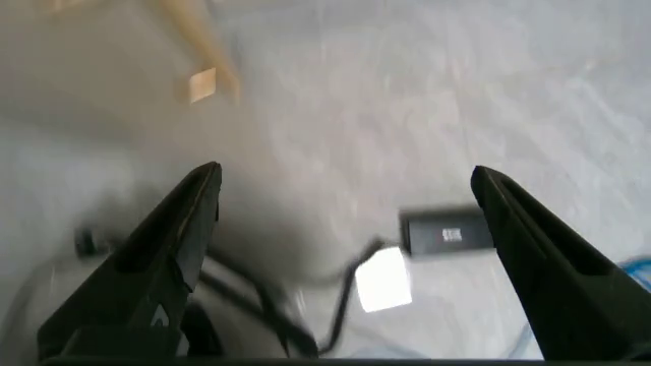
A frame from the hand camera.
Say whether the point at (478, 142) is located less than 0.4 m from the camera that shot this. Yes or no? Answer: No
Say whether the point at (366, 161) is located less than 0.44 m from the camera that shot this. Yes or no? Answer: No
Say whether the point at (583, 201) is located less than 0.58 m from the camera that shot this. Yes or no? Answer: No
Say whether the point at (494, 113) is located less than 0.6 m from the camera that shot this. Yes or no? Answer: No
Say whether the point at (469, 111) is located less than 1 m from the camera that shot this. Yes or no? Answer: Yes
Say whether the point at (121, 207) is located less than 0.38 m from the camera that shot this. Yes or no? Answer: No
